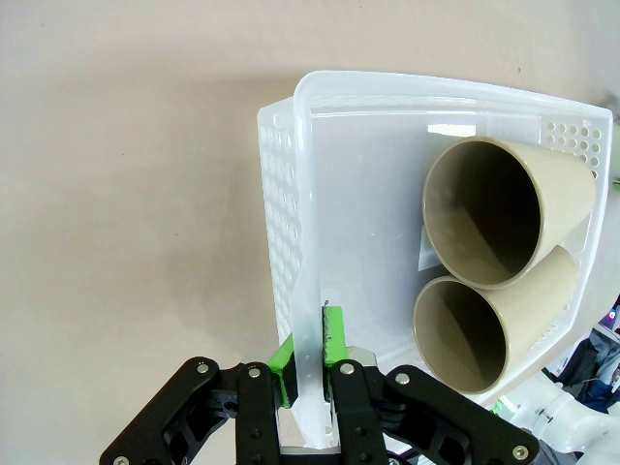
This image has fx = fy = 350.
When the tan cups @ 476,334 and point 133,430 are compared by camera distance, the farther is the tan cups @ 476,334.
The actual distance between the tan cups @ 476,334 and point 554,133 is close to 7 inches.
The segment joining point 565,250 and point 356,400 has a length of 10 inches.
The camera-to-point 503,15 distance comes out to 8 inches.
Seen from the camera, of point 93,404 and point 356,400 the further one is point 93,404.
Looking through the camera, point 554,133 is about 10 inches away.
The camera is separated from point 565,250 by 9 inches.
